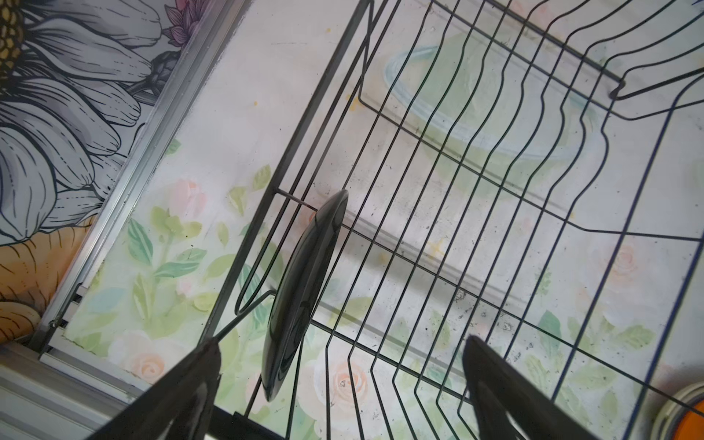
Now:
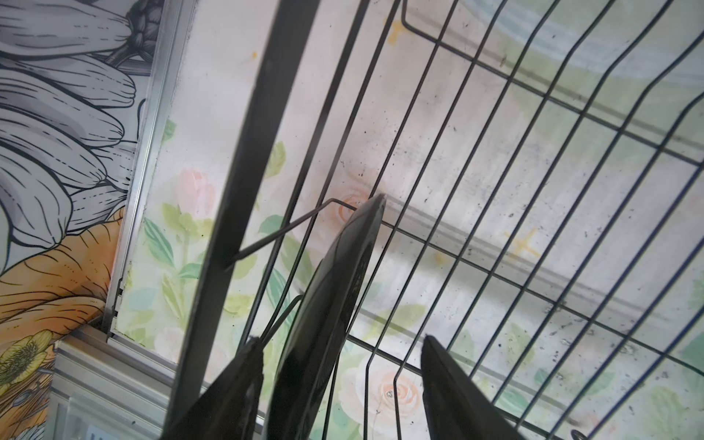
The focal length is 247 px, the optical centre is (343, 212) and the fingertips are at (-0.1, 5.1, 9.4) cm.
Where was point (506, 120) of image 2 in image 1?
[420, 164]
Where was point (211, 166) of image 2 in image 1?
[206, 178]
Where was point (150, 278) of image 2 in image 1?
[122, 277]
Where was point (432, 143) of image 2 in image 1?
[375, 175]
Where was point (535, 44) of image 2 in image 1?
[433, 122]
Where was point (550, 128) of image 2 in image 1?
[446, 172]
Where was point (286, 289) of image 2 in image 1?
[259, 285]
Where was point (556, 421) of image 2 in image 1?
[464, 387]
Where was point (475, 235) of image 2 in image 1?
[403, 240]
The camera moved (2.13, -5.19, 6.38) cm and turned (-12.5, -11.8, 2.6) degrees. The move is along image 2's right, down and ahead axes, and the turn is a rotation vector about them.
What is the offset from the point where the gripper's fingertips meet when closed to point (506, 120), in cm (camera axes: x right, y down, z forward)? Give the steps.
Same point in image 1: (420, 164)
Lens distortion: small
With the camera's turn undone = (420, 164) rotated by (12.5, 11.8, -2.6) degrees = (485, 91)
Shift in y = 91 - 120 = -29 px
Pixels from centre = 91 - 212 = -121 px
Depth = (focal length · move down - pixels from centre · move ahead) / shift = (247 · (-5.19) - (-121) · 6.38) / (-29) = (-1281.93 - (-771.98)) / (-29) = -509.95 / (-29) = 17.6 cm
Right of the camera ≈ 11.7 cm
Down from the camera ≈ -6.1 cm
Offset = (right, down, depth) - fingertips = (11.7, -6.1, 17.6) - (-0.1, 5.1, 9.4) = (11.8, -11.2, 8.2) cm
Between the fingers? no
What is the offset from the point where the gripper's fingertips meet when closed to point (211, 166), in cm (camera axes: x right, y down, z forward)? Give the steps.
Same point in image 1: (206, 178)
Lens distortion: small
With the camera's turn undone = (206, 178) rotated by (12.5, 11.8, -2.6) degrees = (259, 131)
Shift in x = 259 - 211 = 48 px
Pixels from centre = 259 - 343 = -84 px
Depth = (focal length · move right - pixels from centre · move ahead) / shift = (247 · 2.13 - (-84) · 6.38) / 48 = (526.11 - (-535.92)) / 48 = 1062.03 / 48 = 22.1 cm
Right of the camera ≈ -11.8 cm
Down from the camera ≈ -3.8 cm
Offset = (right, down, depth) - fingertips = (-11.8, -3.8, 22.1) - (-0.1, 5.1, 9.4) = (-11.7, -8.9, 12.7) cm
Between the fingers? no
